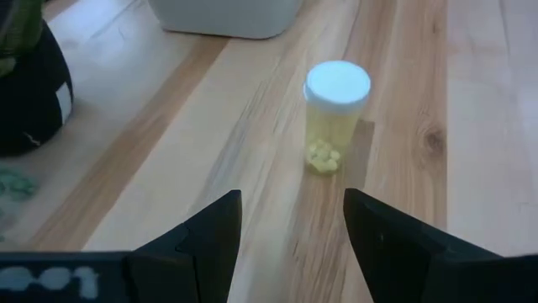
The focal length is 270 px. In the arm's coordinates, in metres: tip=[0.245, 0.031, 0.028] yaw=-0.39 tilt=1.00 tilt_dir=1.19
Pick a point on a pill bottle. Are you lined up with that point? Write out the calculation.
Pill bottle: at (335, 117)
Where the gripper would land if it went straight down: (292, 241)
Offset right in the image ~ 0.020 m
Offset up in the image ~ 0.038 m
Image right, in the arm's axes = (cos(yaw), sin(yaw)) = (cos(-0.39), sin(-0.39)) = (0.925, -0.380)
Image up, in the arm's axes = (-sin(yaw), cos(yaw)) = (0.380, 0.925)
Move = offset right * image right + offset up * image up = 0.020 * (0.925, -0.380) + 0.038 * (0.380, 0.925) = (0.033, 0.028) m
Target = tip + move = (0.245, 0.031) + (0.033, 0.028) = (0.278, 0.059) m
Distance to move = sqrt(0.033**2 + 0.028**2) = 0.043 m
Lined up (within 0.02 m)? 0.043 >= 0.02, so no
